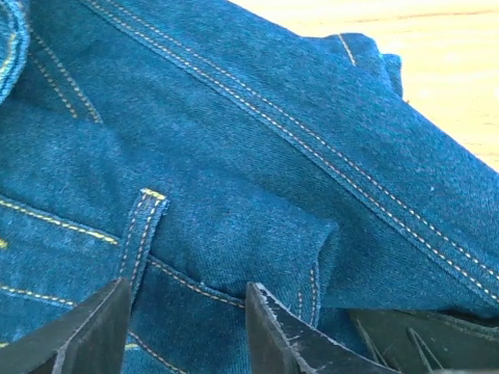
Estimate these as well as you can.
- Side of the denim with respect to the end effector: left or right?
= left
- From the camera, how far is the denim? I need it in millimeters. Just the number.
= 174
